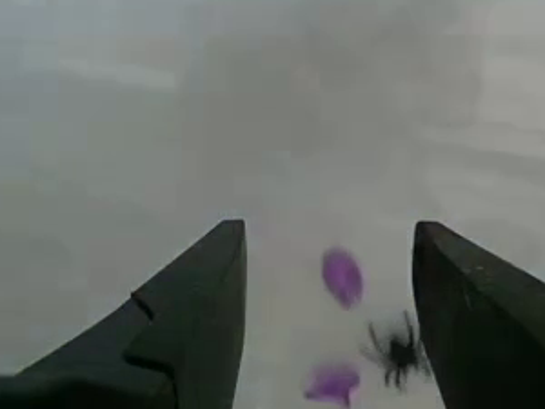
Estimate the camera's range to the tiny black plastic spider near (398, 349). About 0.259 meters
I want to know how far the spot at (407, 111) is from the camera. About 0.226 meters
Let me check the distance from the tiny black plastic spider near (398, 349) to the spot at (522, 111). About 0.112 meters
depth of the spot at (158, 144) About 0.227 meters
